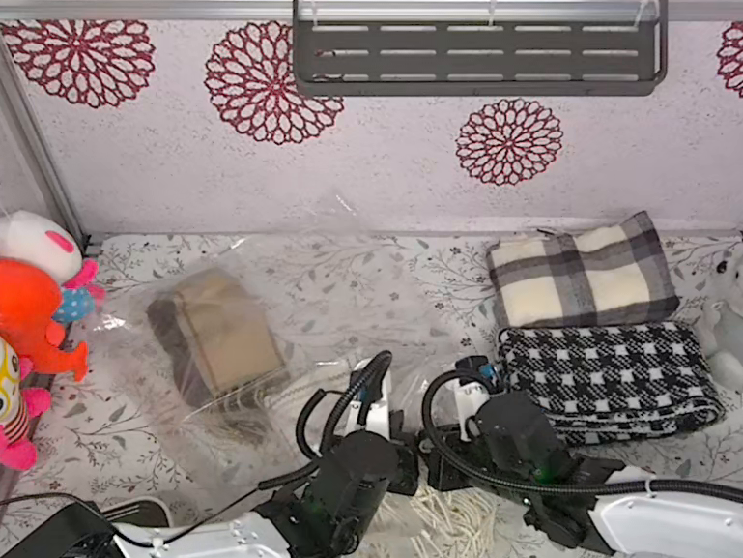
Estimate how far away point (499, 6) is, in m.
0.934
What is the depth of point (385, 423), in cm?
76.4
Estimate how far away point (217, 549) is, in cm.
55.9
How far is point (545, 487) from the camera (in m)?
0.690
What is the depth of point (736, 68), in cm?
104.4
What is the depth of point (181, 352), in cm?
103.8
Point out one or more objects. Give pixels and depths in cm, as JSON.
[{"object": "grey cream plaid scarf", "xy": [618, 270], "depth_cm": 109.3}, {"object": "red octopus plush", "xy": [21, 308], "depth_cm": 91.0}]
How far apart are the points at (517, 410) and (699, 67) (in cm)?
65.7
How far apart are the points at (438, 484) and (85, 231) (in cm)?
83.1
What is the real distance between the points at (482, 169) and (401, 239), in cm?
18.0
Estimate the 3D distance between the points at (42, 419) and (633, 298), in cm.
87.6
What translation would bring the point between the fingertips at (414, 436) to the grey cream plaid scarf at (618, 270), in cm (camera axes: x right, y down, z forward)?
31.8, -21.4, 21.2
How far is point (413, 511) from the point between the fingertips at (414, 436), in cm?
9.2
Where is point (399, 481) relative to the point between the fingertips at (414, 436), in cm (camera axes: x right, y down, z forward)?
-2.1, 3.0, -9.9
